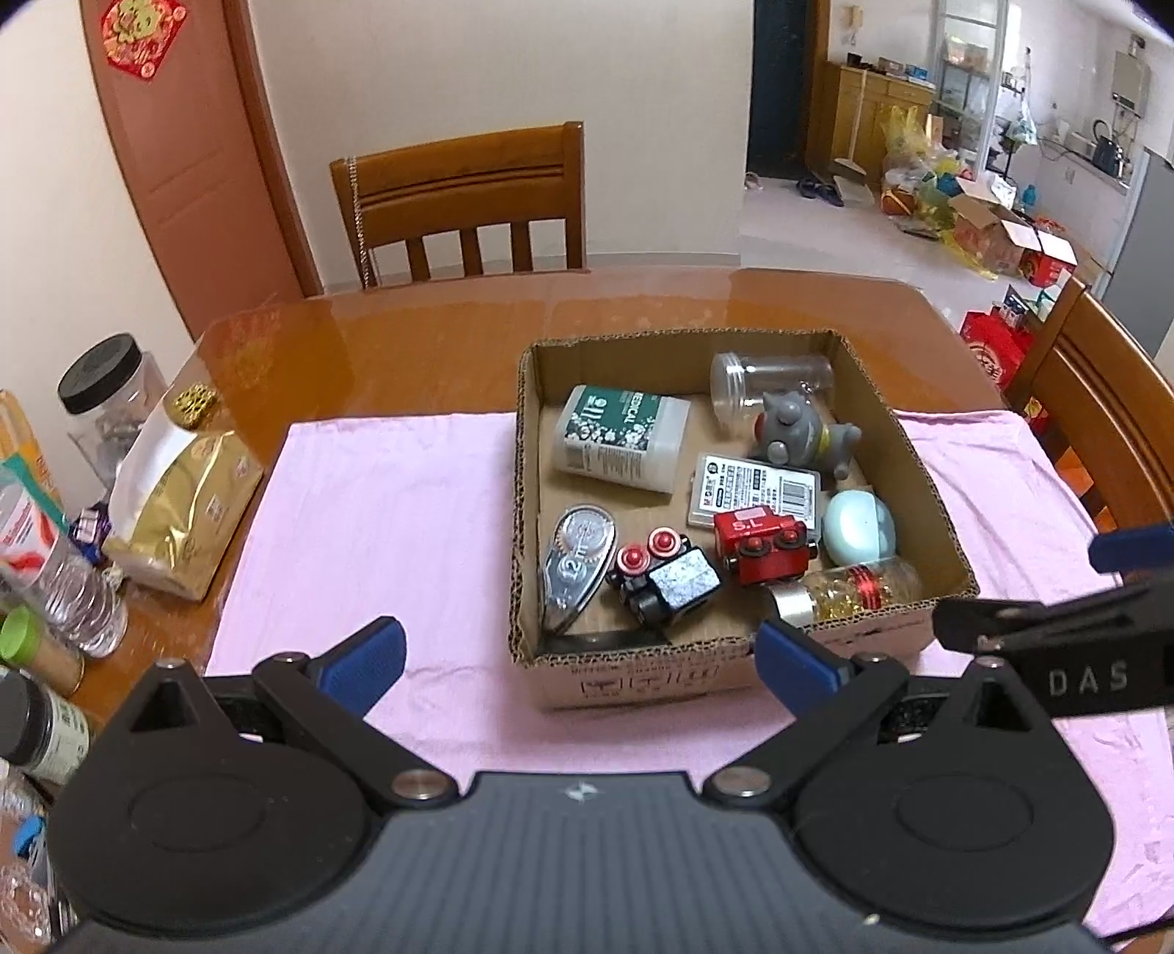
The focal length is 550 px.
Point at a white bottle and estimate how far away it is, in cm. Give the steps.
Location: (624, 439)
Edge pixels: (556, 425), (680, 448)
Size in the image = √((680 - 556)² + (448 - 425)²) = 126 px
Physical size ≈ 8.1 cm
Distance from the camera = focal length × physical size / size in the image = 550 × 8.1 / 126 = 35.4 cm
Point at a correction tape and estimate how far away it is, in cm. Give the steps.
Location: (576, 569)
Edge pixels: (545, 558), (602, 581)
Size in the image = √((602 - 545)² + (581 - 558)²) = 61 px
Physical size ≈ 3.6 cm
Distance from the camera = focal length × physical size / size in the image = 550 × 3.6 / 61 = 32.5 cm
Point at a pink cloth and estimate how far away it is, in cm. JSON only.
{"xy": [381, 529], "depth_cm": 37.4}
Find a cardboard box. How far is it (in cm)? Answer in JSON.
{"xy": [734, 668], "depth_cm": 25.6}
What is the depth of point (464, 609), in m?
0.332
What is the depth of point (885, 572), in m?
0.268
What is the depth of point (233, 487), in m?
0.374
